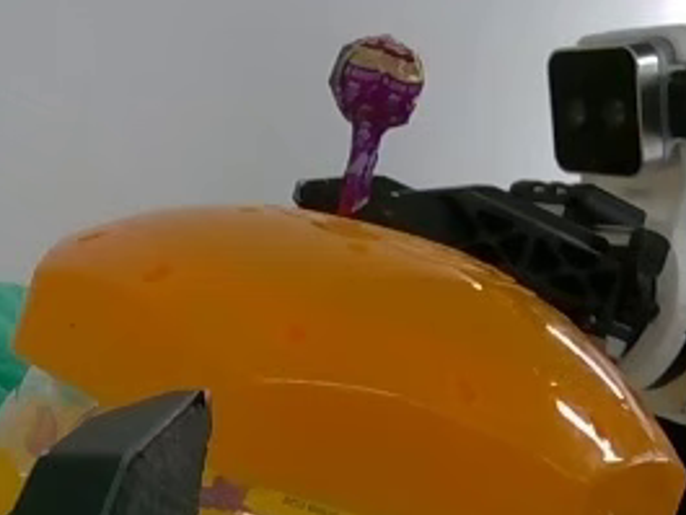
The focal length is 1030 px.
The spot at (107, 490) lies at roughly 7 cm from the camera.
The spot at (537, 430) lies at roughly 16 cm from the camera.
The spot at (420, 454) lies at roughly 15 cm from the camera.
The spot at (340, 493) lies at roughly 15 cm from the camera.
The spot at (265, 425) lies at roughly 15 cm from the camera.
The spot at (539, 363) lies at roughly 17 cm from the camera.
